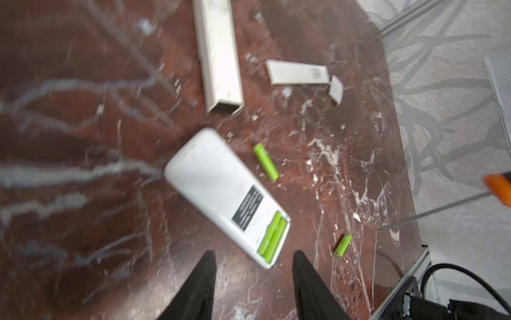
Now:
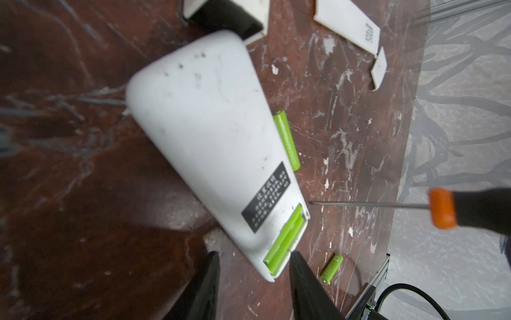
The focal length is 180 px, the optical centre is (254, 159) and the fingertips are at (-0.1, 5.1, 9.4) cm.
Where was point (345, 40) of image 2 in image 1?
[298, 85]
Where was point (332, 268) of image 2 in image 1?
[343, 245]
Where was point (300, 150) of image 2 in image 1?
[285, 158]
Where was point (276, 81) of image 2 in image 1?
[257, 122]
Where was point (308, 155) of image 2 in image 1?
[292, 160]
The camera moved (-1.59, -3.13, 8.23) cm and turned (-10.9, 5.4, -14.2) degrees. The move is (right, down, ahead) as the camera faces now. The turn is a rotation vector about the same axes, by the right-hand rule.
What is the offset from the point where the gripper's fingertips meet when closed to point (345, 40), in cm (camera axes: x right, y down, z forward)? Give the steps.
In image 1: (298, 85)
Lens distortion: small
Corrected for the turn = (298, 85) rotated by (10.9, -5.4, 14.2) degrees = (306, 56)
Disparity in x = 306 - 345 = -39 px
Pixels from centre = 306 - 254 = 52 px
Depth = (focal length × move right - pixels from centre × move ahead) / disparity = (180 × (-1.59) - 52 × 8.23) / (-39) = (-286.2 - 427.96) / (-39) = -714.16 / (-39) = 18.3 cm
Right of the camera ≈ 9.2 cm
Down from the camera ≈ -11.3 cm
From the fingertips = (right, down, depth) - fingertips = (9.2, -11.3, 18.3) - (-0.1, 5.1, 9.4) = (9.3, -16.4, 8.9) cm
Between the fingers? no
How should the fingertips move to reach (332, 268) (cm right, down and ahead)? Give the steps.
In image 1: (343, 245)
Lens distortion: small
Corrected for the turn = (343, 245) rotated by (10.9, -5.4, 14.2) degrees = (300, 219)
Disparity in y = 219 - 268 = -49 px
Pixels from centre = 219 - 159 = 60 px
Depth = (focal length × move down - pixels from centre × move ahead) / disparity = (180 × (-3.13) - 60 × 8.23) / (-49) = (-563.4 - 493.8) / (-49) = -1057.2 / (-49) = 21.6 cm
Right of the camera ≈ 9.4 cm
Down from the camera ≈ 12.3 cm
From the fingertips = (right, down, depth) - fingertips = (9.4, 12.3, 21.6) - (-0.1, 5.1, 9.4) = (9.5, 7.2, 12.2) cm
Between the fingers? no
